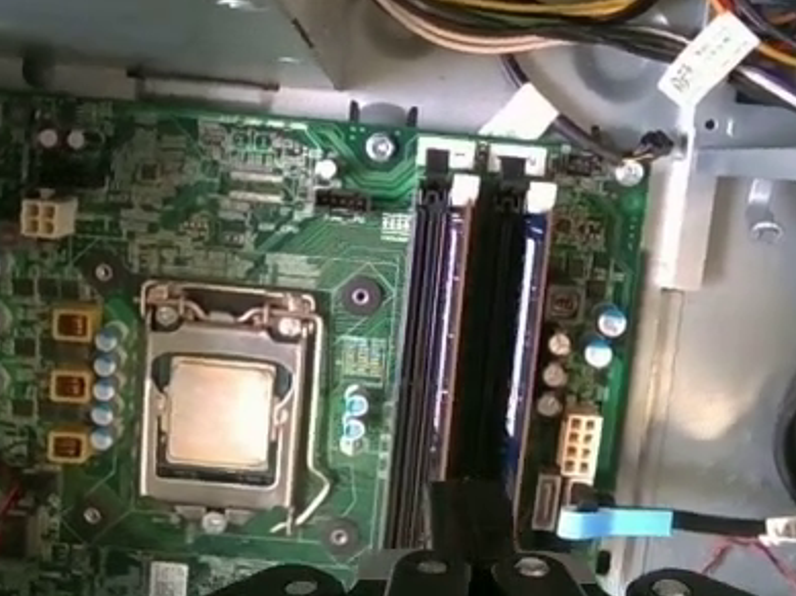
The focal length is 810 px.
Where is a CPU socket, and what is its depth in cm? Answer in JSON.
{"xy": [232, 375], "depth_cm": 23.4}
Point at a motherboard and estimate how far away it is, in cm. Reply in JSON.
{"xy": [127, 355], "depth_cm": 23.5}
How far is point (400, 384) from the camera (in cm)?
23.5
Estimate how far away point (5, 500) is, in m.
0.24
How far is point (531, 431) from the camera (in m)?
0.23
